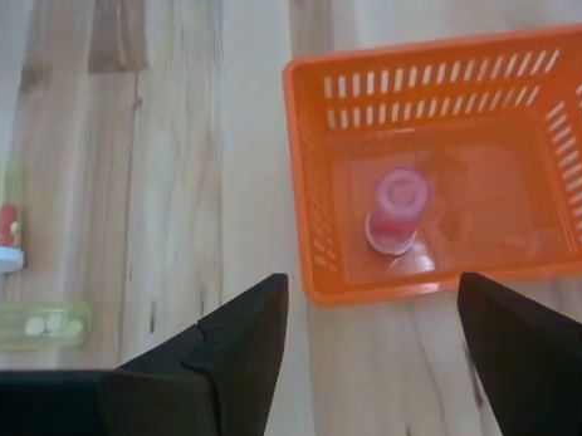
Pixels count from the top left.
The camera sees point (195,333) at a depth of 7.3 centimeters.
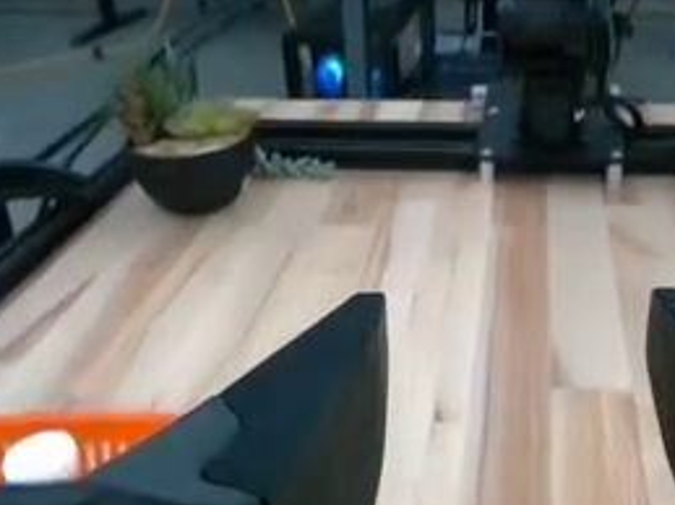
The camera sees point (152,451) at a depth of 6.9 centimeters.
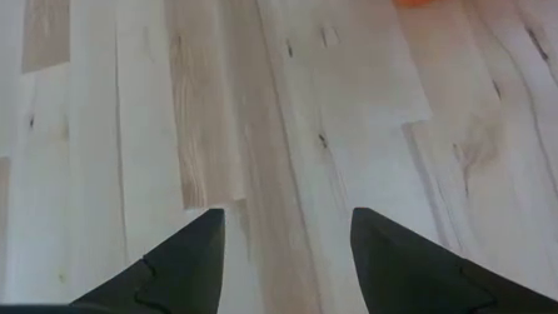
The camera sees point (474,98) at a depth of 27.5 centimeters.
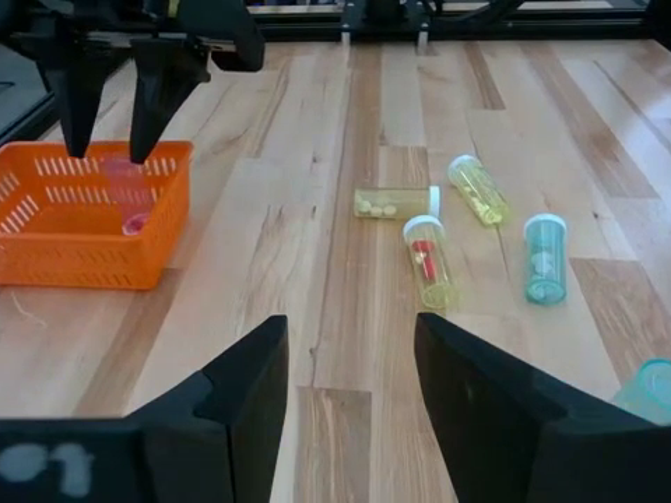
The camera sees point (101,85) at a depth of 32.0 centimeters.
